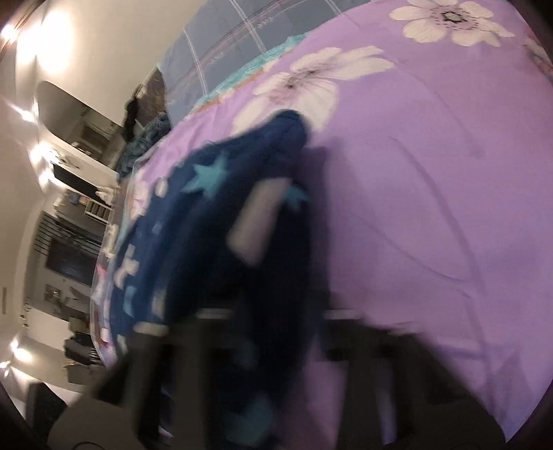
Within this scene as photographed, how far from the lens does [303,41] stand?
0.37 metres

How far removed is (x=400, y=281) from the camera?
3.22 inches

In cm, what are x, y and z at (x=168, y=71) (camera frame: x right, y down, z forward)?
(-57.0, -78.4, 81.1)

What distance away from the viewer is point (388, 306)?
0.08 m

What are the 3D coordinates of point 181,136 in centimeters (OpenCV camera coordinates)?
(-34.6, -30.1, 67.7)

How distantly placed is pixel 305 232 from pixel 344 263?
32mm

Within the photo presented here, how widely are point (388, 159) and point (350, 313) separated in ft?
0.29

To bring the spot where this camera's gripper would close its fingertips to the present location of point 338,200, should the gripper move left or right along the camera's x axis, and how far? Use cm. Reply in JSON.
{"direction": "right", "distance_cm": 3.6}

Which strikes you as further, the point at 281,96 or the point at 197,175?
the point at 281,96

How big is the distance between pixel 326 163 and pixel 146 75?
60.92 inches

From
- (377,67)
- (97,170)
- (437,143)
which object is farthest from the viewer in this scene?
(97,170)

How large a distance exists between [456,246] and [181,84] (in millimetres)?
1126

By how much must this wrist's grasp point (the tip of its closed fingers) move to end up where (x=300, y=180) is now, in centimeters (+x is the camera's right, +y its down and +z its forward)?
(1.6, -6.5, 2.2)

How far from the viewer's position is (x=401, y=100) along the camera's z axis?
0.387ft

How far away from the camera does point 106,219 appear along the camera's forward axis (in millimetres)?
3343

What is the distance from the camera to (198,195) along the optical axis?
0.567ft

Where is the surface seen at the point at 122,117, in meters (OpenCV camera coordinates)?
(-1.383, -0.921, 1.370)

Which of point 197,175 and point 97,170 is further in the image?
point 97,170

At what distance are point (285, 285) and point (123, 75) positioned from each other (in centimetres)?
176.7

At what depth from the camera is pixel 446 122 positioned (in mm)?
89

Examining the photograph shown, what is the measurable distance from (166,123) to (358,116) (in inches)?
47.40

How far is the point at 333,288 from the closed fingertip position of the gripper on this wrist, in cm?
3.8

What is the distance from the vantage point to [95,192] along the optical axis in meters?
2.47

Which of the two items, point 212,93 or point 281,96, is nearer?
point 281,96

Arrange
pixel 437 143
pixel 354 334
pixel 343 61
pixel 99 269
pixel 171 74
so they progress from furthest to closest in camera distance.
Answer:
pixel 171 74 > pixel 99 269 > pixel 343 61 > pixel 437 143 > pixel 354 334

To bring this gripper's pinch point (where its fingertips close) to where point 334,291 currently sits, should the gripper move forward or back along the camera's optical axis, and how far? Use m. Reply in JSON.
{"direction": "back", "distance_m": 0.026}

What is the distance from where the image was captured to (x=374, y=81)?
0.14m
